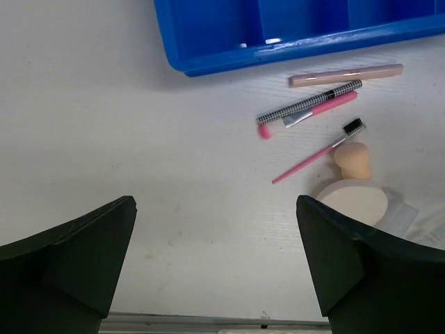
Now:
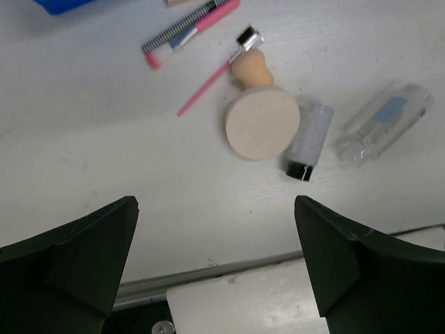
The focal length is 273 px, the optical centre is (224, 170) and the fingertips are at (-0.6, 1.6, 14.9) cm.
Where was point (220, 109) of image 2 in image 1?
[312, 185]
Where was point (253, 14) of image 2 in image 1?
[365, 109]
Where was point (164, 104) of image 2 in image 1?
[262, 171]
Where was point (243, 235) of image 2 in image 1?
[299, 297]
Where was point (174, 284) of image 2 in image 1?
[222, 323]
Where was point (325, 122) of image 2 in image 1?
[408, 222]
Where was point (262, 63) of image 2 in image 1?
[365, 159]
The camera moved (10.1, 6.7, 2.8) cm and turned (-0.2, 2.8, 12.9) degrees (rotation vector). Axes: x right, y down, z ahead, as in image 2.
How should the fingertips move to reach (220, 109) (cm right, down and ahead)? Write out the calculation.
In image 1: (312, 185)
Lens distortion: small
With the camera's turn undone = (312, 185) rotated by (0.2, -2.8, -12.9) degrees = (299, 166)
Parallax in x = 299 − 220 = 79 px
Pixels from centre = 299 − 224 = 75 px
Depth = (focal length × move right − pixels from centre × move ahead) ÷ parallax = (273 × 10.1 − 75 × 2.8) ÷ 79 = (2757.3 − 210) ÷ 79 = 2547.3 ÷ 79 = 32.2 cm
Right of the camera = (x − centre x) × depth ÷ focal length = (220 − 224) × 32.2 ÷ 273 = -0.5 cm
Down from the camera = (y − centre y) × depth ÷ focal length = (109 − 170) × 32.2 ÷ 273 = -7.2 cm
From the fingertips = (right, down, depth) − fingertips = (-0.5, -7.2, 32.2) − (-0.6, 1.6, 14.9) = (0.1, -8.8, 17.3) cm
If I closed now, would that point be between the fingertips? no
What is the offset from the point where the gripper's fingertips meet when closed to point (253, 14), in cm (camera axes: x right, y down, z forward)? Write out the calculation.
In image 1: (365, 109)
Lens distortion: small
With the camera's turn undone = (365, 109) rotated by (0.2, -2.8, -12.9) degrees = (332, 82)
Parallax in x = 332 − 253 = 79 px
Pixels from centre = 332 − 224 = 108 px
Depth = (focal length × move right − pixels from centre × move ahead) ÷ parallax = (273 × 10.1 − 108 × 2.8) ÷ 79 = (2757.3 − 302.4) ÷ 79 = 2454.9 ÷ 79 = 31.1 cm
Right of the camera ≈ 3.3 cm
Down from the camera ≈ -18.0 cm
From the fingertips = (right, down, depth) − fingertips = (3.3, -18.0, 31.1) − (-0.6, 1.6, 14.9) = (3.9, -19.6, 16.2) cm
If I closed now, would that point be between the fingertips? no
